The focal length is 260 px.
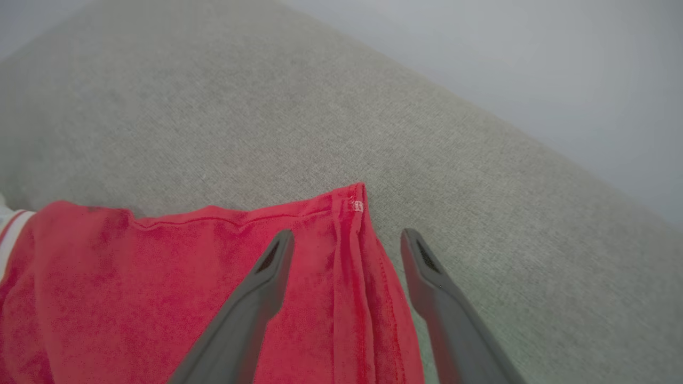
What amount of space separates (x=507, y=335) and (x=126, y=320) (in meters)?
0.22

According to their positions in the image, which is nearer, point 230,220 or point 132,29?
point 230,220

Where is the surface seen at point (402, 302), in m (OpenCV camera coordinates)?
(0.037, 0.067, 0.159)

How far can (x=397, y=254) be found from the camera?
0.17 meters

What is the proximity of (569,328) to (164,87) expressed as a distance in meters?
0.35

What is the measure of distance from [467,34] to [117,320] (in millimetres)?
409

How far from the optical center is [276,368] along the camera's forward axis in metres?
0.15

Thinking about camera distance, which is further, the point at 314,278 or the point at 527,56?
the point at 527,56

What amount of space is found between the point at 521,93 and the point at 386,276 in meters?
0.30

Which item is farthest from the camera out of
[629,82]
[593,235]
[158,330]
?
[629,82]

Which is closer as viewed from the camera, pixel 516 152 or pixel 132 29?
pixel 516 152

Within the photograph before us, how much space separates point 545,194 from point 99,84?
39.2cm

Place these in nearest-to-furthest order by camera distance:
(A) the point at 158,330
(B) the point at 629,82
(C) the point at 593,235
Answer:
1. (A) the point at 158,330
2. (C) the point at 593,235
3. (B) the point at 629,82

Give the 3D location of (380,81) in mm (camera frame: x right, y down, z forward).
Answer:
(36, -99, 242)

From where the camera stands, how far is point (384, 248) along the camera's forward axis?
17.2cm

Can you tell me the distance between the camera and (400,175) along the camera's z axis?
19.7 centimetres

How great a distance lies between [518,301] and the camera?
0.16m

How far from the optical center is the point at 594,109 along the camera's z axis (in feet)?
0.92

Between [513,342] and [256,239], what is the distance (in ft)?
0.55

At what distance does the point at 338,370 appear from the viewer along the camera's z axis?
14.4cm

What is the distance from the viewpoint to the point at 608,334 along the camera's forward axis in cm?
15.6

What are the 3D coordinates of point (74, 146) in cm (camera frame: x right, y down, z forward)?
(-21.7, -3.6, 21.0)

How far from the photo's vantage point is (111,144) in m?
0.21
